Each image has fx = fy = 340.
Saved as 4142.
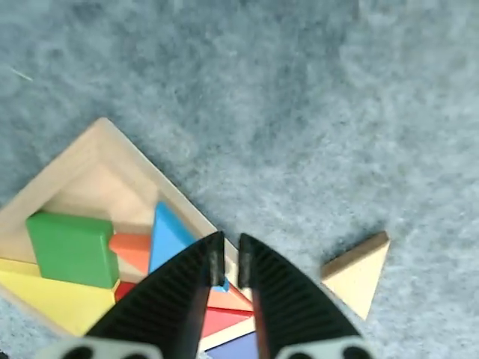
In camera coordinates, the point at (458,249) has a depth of fourteen centimetres.
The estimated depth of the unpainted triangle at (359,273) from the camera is fourteen centimetres.
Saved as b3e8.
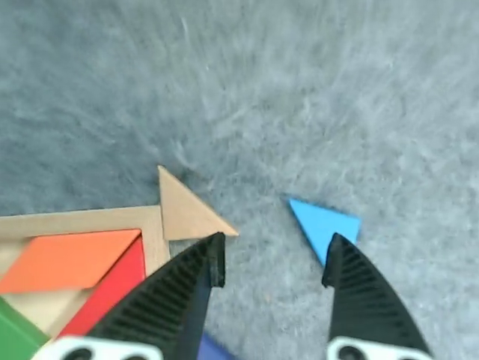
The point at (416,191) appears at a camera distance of sixteen centimetres.
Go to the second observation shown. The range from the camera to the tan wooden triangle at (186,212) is fifteen centimetres.
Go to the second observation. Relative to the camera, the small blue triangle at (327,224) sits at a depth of fifteen centimetres.
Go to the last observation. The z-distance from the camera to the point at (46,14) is sixteen centimetres.
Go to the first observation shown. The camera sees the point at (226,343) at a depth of eighteen centimetres.
